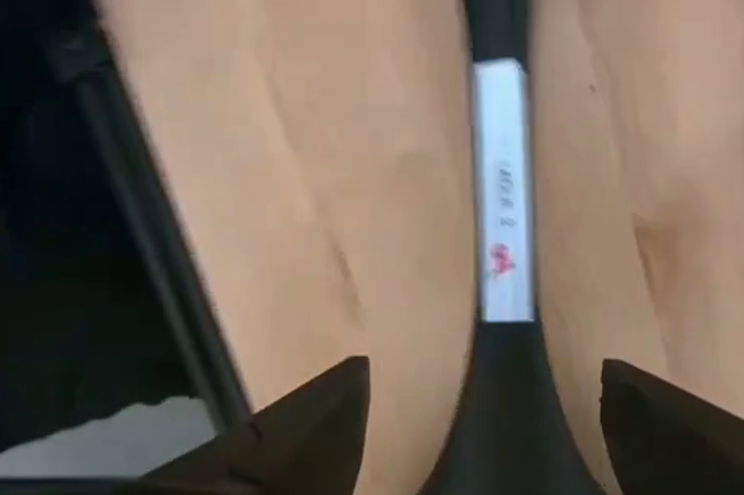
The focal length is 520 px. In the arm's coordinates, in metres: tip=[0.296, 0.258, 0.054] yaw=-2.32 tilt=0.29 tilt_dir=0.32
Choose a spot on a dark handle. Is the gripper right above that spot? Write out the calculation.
Dark handle: pixel (509, 37)
Going straight down, the gripper lands at: (524, 308)
Error right in the image: about -0.005 m
Error up in the image: about 0.076 m
Image right, in the arm's axes = (cos(yaw), sin(yaw)) = (cos(-2.32), sin(-2.32)) = (-0.681, -0.732)
Image up, in the arm's axes = (-sin(yaw), cos(yaw)) = (0.732, -0.681)
Move = error right * image right + error up * image up = -0.005 * (-0.681, -0.732) + 0.076 * (0.732, -0.681) = (0.059, -0.048) m
Goal = tip + move = (0.296, 0.258) + (0.059, -0.048) = (0.355, 0.210) m
Length of the move = sqrt(0.059^2 + (-0.048)^2) = 0.076 m
Lined up (within 0.02 m)? 0.076 >= 0.02, so no
